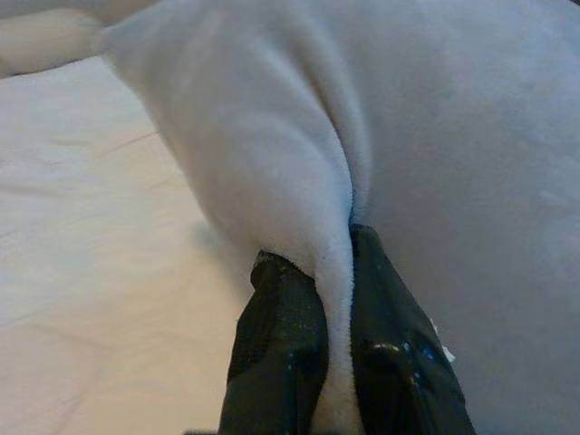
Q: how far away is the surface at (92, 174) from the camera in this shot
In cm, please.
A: about 50.9 centimeters
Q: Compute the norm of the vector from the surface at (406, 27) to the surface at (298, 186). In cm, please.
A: about 6.2 centimeters
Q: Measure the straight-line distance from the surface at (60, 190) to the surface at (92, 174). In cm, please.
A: about 4.6 centimeters
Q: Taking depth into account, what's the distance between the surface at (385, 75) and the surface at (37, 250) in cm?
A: about 42.7 centimeters
